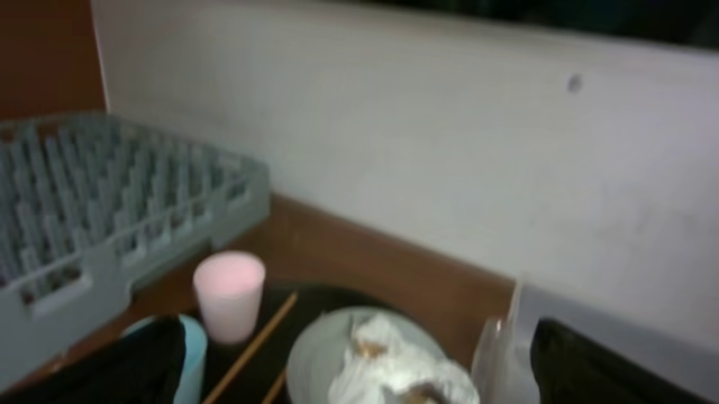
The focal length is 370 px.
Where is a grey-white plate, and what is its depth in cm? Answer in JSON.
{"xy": [320, 346], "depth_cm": 44.4}
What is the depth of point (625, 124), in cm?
49.6
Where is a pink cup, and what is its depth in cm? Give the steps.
Pixel: (228, 279)
Opposite edges: (229, 251), (229, 342)
Size in pixels = 342 - 251 = 91 px
Physical size ≈ 10.6 cm
Depth = focal length * physical size / size in pixels = 370 * 10.6 / 91 = 43.1 cm
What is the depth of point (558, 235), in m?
0.58
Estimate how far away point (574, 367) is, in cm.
7.6
